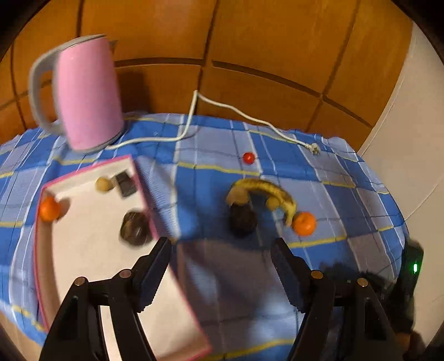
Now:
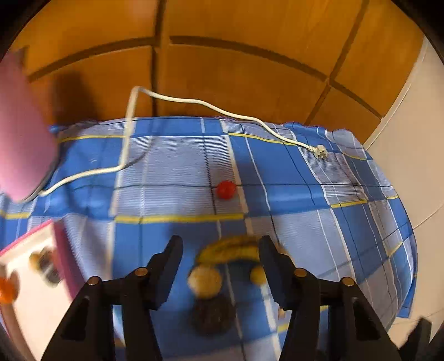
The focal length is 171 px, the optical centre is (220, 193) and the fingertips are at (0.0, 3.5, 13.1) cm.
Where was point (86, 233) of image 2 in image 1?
[156, 168]
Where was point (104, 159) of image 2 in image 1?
[164, 134]
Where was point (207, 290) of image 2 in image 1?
[239, 200]
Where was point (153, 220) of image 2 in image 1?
[203, 167]
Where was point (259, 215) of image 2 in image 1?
[270, 175]
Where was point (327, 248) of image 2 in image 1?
[319, 205]
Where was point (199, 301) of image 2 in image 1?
[233, 207]
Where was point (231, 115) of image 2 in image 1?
[251, 119]
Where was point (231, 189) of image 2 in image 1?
[252, 158]
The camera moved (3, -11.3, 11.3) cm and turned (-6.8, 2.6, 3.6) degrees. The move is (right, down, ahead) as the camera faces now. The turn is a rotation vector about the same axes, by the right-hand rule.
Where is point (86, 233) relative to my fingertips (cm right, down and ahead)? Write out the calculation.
In image 1: (156, 168)
Lens distortion: too large to triangulate
Depth by eye ≈ 14.6 cm
Right of the camera ≈ -15.3 cm
Down from the camera ≈ 4.6 cm
From the fingertips = (right, down, depth) - fingertips = (-15.3, 4.6, 14.6) - (0.0, 3.5, 13.1) = (-15.3, 1.1, 1.5) cm
If I closed now, would that point be between the fingertips? no
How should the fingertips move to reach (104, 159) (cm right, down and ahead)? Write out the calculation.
In image 1: (164, 134)
Lens distortion: significant, but it mostly cancels in the depth
With the camera's turn undone = (164, 134) rotated by (6.8, -2.6, -3.6) degrees = (148, 113)
Shift in y = 113 - 159 = -46 px
Pixels from centre = 113 - 193 = -80 px
Depth = (focal length × move down - pixels from centre × move ahead) / shift = (171 × (-11.3) - (-80) × 11.3) / (-46) = (-1932.3 - (-904)) / (-46) = -1028.3 / (-46) = 22.4 cm
Right of the camera ≈ -18.6 cm
Down from the camera ≈ -5.4 cm
From the fingertips = (right, down, depth) - fingertips = (-18.6, -5.4, 22.4) - (0.0, 3.5, 13.1) = (-18.6, -8.9, 9.3) cm
If I closed now, would that point be between the fingertips? no
